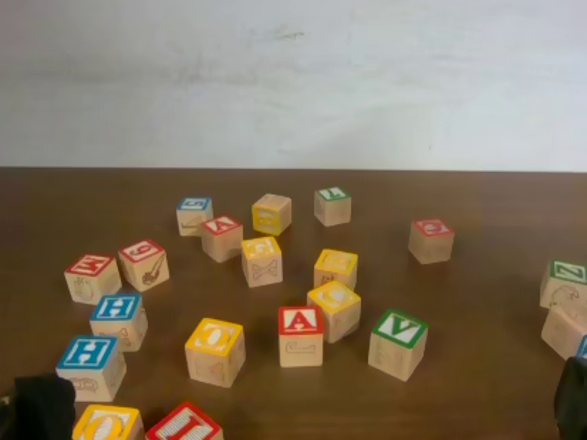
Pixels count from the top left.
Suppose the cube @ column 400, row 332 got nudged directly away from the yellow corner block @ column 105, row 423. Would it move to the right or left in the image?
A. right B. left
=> A
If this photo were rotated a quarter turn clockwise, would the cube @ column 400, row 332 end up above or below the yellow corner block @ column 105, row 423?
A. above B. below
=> B
